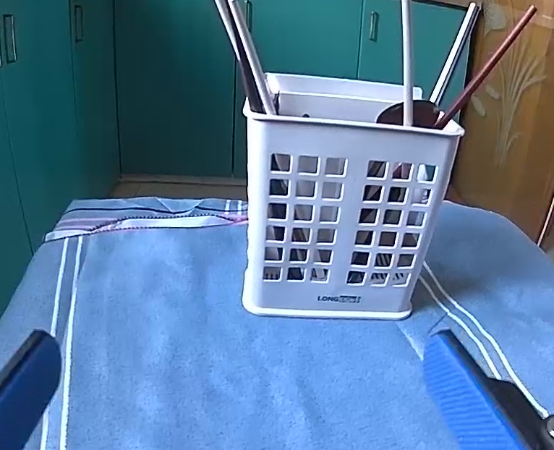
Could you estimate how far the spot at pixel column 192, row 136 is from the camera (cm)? 155.9 cm.
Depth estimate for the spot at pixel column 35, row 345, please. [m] 0.092 m.
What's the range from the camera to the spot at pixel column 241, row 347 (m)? 0.310 m.
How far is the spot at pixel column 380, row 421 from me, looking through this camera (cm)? 26.0 cm.
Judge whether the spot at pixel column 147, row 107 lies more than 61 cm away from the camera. Yes.
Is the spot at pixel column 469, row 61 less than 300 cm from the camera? Yes.
